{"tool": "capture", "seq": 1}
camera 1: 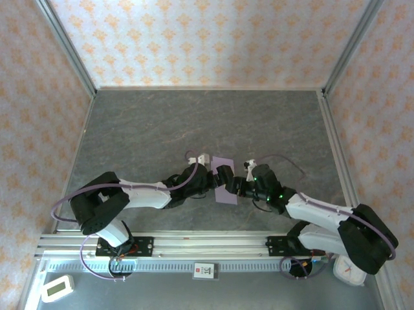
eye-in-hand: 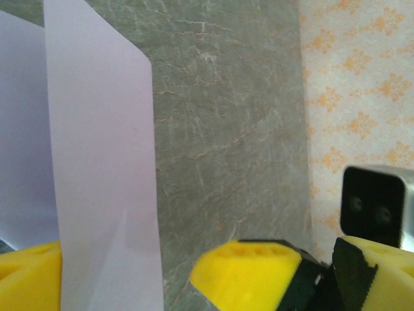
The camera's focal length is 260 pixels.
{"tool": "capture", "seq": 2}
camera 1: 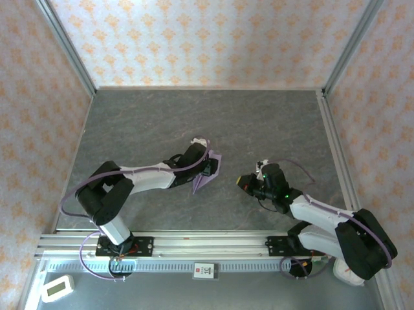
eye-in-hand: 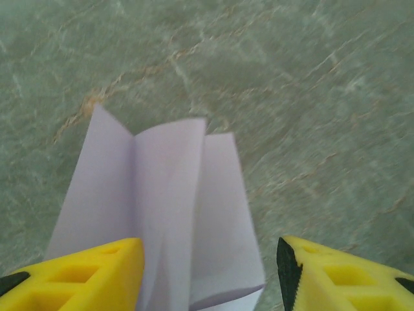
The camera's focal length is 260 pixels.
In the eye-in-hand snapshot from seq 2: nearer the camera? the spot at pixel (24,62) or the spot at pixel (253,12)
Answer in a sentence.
Pretty sure it's the spot at pixel (24,62).

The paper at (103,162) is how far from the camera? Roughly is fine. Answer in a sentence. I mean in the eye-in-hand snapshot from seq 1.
That's 0.13 m.

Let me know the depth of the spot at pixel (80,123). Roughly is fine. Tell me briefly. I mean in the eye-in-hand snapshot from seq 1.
Estimated at 0.12 m.

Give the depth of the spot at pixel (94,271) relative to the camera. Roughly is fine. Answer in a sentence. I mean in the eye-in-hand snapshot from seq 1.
Its depth is about 0.12 m.

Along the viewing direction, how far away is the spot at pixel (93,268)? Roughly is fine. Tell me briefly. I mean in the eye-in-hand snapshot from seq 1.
Around 0.12 m.

